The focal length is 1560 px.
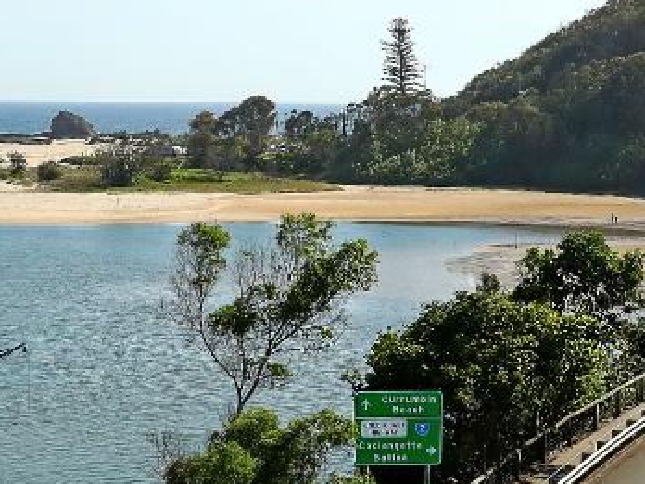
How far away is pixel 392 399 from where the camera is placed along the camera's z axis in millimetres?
28158

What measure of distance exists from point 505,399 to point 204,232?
826 cm

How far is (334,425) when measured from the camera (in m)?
27.8

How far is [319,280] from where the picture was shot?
36947 mm

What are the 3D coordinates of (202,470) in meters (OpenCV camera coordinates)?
(-1.91, 3.74, 26.20)

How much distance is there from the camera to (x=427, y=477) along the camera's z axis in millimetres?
28144

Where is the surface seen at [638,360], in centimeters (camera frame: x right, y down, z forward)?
(932, 353, 4537)

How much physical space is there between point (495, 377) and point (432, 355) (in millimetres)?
1525

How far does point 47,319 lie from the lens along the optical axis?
79.7m

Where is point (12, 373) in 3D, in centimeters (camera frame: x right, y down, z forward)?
(-1253, 540, 6674)

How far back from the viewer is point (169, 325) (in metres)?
77.1

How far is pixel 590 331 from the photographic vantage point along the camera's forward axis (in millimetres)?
42725

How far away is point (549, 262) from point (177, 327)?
33571 millimetres

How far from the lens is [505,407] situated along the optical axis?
115 ft

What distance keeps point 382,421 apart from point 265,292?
9.96 metres

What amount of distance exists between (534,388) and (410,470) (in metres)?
3.64

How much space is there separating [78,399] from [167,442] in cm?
1205

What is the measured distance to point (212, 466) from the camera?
26.2 metres
